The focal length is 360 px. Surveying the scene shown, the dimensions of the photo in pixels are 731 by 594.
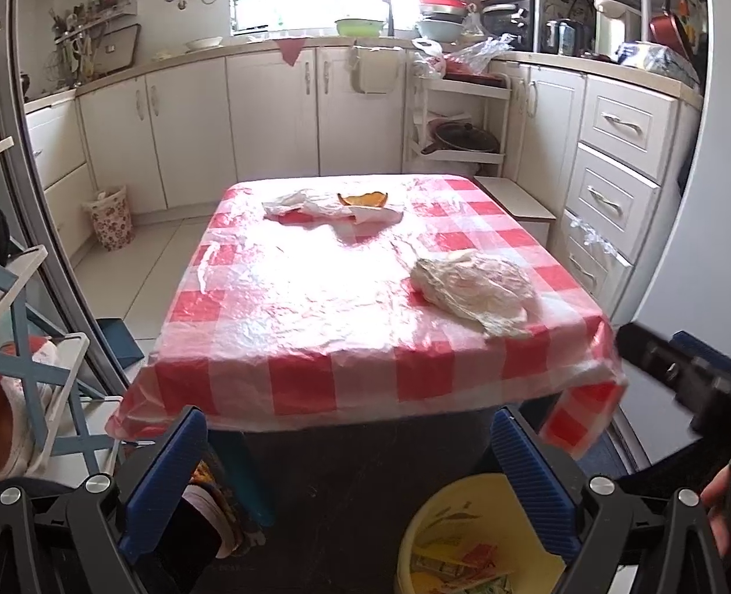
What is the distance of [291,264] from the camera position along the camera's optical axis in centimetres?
43.5

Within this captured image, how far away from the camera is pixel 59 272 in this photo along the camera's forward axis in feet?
1.534

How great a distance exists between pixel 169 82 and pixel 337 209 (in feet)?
4.085

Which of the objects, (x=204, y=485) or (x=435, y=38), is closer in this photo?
(x=204, y=485)

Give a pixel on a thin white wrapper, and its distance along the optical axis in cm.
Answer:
(303, 204), 54.7 cm

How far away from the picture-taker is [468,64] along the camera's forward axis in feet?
3.751

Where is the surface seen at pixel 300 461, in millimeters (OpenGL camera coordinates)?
(-129, -329, -656)

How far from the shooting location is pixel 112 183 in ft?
4.360

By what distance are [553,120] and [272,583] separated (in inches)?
56.03

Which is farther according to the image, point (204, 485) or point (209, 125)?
point (209, 125)

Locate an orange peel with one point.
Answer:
(362, 198)

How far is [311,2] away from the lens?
4.791ft

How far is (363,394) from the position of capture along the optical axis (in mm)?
309

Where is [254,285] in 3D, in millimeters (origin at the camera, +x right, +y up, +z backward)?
(-127, 14, -395)

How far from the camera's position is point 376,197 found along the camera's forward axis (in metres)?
0.570

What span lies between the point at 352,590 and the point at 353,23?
1801mm

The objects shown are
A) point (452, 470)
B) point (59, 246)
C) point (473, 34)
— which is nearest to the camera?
point (59, 246)

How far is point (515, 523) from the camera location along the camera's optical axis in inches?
16.08

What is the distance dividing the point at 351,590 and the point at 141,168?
1.724 metres
